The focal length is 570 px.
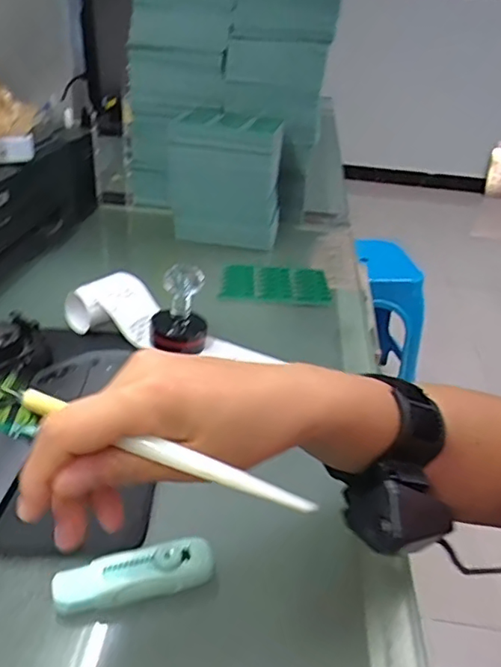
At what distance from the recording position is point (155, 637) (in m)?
0.295

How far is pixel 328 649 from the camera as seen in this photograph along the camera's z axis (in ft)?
1.017

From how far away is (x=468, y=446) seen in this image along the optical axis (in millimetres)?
336

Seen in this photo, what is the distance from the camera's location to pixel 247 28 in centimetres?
72.3

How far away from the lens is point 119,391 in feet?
0.766

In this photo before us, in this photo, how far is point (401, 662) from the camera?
30.3 cm

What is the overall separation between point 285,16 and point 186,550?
0.639 metres

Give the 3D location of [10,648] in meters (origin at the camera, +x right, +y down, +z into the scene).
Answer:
(-0.122, 0.160, 0.284)

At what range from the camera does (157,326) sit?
0.522 meters

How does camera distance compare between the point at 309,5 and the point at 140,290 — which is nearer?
the point at 140,290

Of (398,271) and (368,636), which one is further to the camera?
(398,271)

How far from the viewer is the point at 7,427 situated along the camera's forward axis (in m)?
0.415

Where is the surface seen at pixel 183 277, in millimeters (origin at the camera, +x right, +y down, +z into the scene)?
(-59, -50, 500)

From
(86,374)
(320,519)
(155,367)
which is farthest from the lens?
(86,374)

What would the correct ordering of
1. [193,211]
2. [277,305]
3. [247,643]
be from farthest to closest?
[193,211]
[277,305]
[247,643]

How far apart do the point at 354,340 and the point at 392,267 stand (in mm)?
884

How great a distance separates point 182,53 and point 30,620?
2.302 ft

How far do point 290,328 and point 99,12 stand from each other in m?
0.750

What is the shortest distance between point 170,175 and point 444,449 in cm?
52.8

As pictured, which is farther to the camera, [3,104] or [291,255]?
[291,255]

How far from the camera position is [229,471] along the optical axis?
231mm

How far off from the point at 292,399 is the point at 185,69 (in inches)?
25.24

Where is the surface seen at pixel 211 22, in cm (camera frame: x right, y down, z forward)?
(-5.0, -40.1, 73.2)
